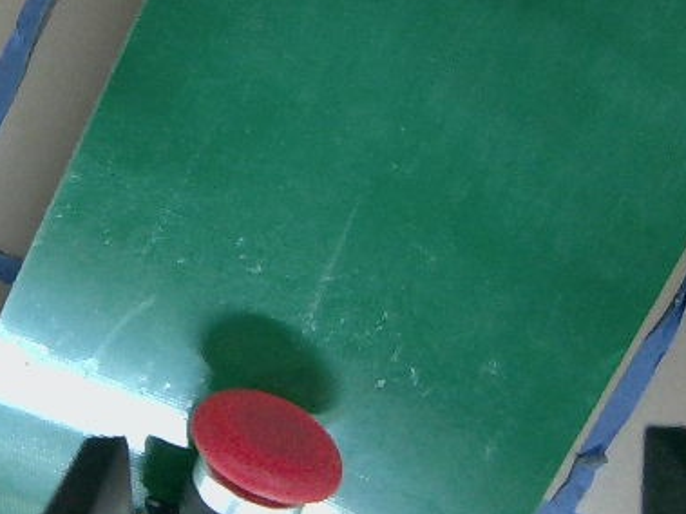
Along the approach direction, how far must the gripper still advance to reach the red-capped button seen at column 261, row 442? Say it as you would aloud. Five centimetres.
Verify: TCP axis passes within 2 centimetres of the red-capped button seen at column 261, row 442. No.
